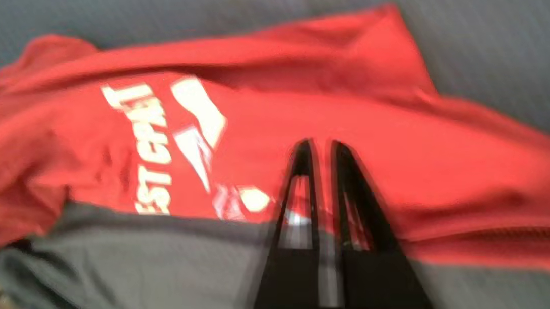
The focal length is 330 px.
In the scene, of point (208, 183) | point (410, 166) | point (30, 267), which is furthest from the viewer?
point (30, 267)

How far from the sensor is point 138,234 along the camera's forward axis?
0.242 m

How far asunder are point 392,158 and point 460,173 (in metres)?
0.035

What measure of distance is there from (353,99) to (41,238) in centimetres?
28.1

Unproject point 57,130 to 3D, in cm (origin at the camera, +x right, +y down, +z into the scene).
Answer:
(-13.0, -1.5, 19.9)

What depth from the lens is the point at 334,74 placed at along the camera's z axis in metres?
0.175

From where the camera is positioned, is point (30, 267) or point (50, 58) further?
point (30, 267)

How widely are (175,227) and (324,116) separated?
13.7 cm

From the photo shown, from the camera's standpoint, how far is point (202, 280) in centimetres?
23.9

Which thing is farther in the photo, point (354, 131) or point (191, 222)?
point (191, 222)

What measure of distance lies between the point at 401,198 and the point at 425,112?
47mm

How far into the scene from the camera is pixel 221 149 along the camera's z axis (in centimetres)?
19.3

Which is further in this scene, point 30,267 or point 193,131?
point 30,267

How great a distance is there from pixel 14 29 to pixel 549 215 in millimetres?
362

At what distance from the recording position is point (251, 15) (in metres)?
0.200

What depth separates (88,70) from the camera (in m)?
0.185

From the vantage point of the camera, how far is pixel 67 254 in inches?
10.80

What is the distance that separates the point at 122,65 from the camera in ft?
0.597

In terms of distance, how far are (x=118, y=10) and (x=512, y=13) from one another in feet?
0.794

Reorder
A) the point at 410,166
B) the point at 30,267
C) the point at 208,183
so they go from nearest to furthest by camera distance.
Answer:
the point at 410,166 → the point at 208,183 → the point at 30,267

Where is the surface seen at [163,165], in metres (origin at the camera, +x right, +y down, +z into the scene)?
(-0.075, 0.008, 0.223)

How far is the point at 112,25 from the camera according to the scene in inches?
8.94

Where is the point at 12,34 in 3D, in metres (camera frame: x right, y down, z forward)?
(-0.196, -0.090, 0.250)
